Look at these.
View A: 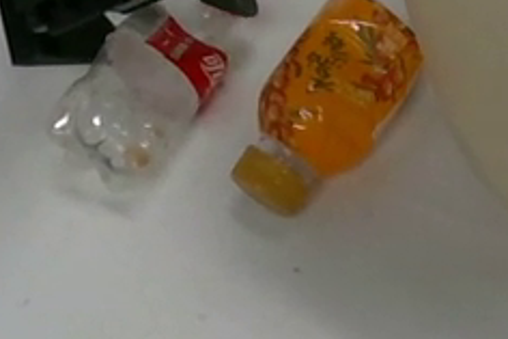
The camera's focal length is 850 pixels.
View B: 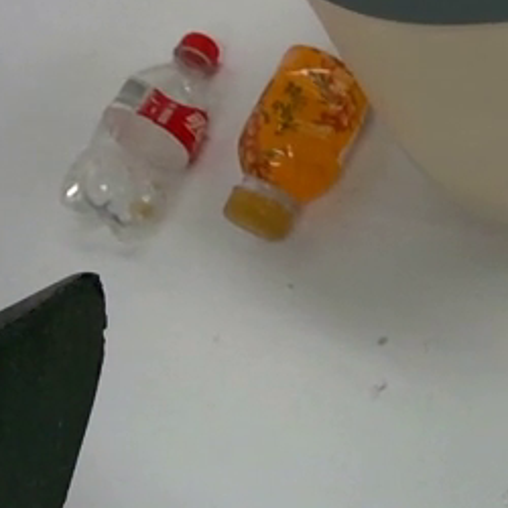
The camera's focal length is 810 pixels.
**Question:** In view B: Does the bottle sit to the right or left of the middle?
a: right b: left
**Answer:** b: left

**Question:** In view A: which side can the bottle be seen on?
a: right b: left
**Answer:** a: right

